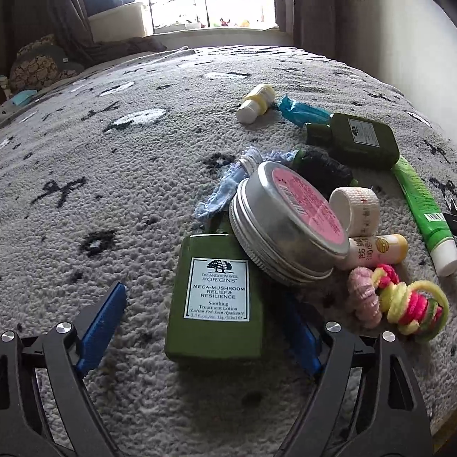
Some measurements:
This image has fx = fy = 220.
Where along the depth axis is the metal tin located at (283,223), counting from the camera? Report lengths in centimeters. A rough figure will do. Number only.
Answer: 8
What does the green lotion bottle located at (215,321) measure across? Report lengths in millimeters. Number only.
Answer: 36
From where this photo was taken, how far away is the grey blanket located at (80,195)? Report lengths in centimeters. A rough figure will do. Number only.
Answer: 18
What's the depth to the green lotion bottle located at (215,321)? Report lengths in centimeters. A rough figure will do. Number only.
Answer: 8
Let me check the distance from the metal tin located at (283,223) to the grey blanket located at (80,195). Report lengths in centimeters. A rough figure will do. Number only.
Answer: 18
